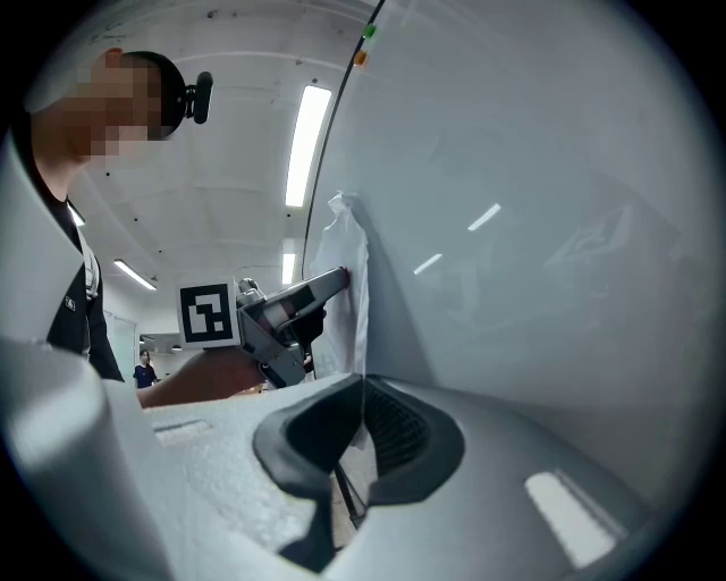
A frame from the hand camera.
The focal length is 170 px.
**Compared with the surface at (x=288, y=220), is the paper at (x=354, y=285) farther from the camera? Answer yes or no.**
No

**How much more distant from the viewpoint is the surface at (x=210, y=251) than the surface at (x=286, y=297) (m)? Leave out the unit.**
2.84

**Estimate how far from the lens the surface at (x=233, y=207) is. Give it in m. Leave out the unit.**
2.37

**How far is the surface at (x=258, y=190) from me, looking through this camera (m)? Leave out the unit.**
2.26

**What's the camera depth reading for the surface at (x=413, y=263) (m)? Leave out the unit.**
0.11

